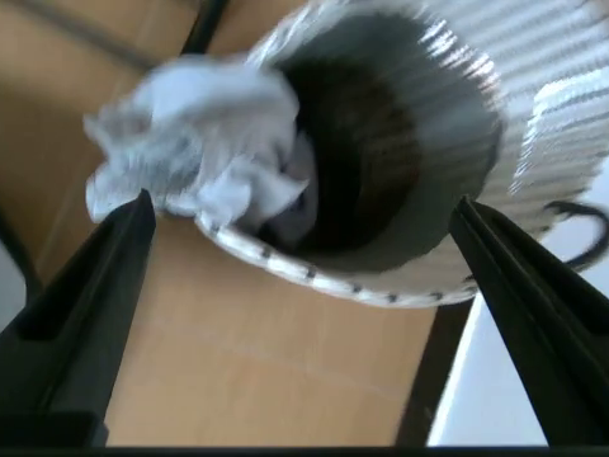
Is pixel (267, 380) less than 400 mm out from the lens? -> No.
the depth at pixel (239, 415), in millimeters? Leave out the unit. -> 779
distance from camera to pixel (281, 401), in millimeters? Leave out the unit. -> 811
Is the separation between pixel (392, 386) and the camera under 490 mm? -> No.
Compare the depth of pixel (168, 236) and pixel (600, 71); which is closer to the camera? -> pixel (600, 71)
